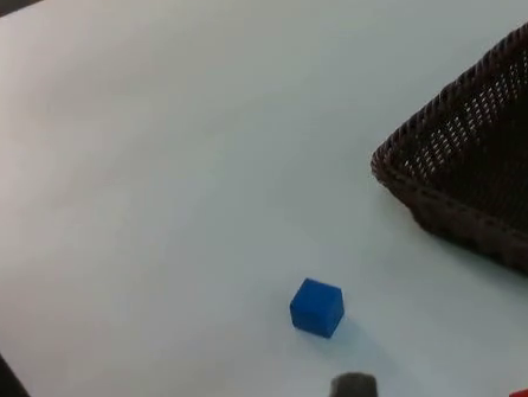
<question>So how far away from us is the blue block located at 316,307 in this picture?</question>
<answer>0.508m</answer>
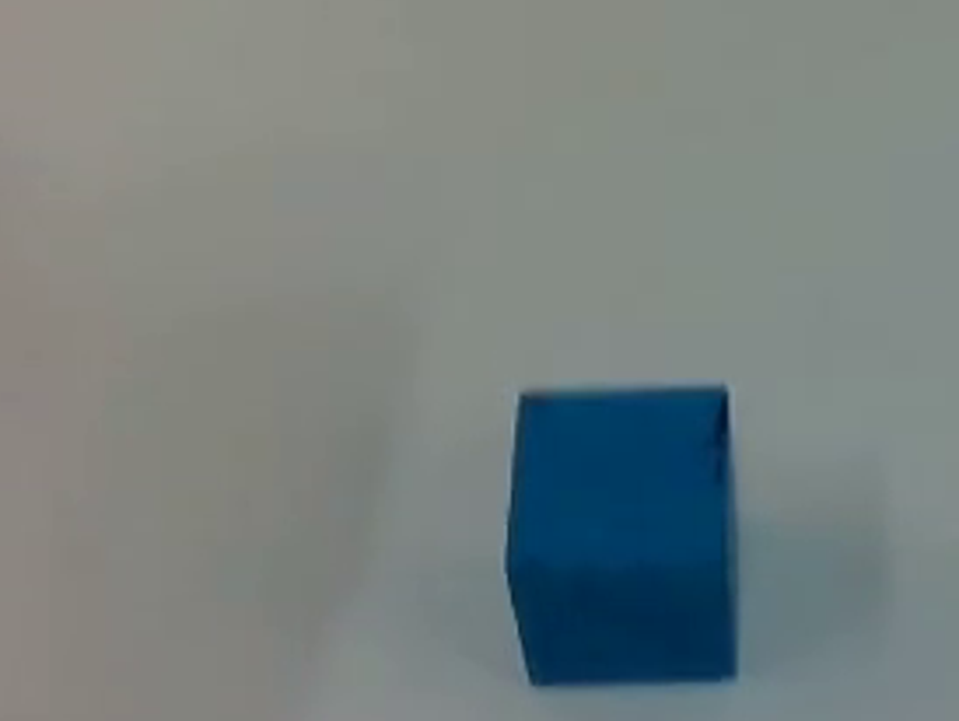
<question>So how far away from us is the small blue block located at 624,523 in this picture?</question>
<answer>0.467m</answer>
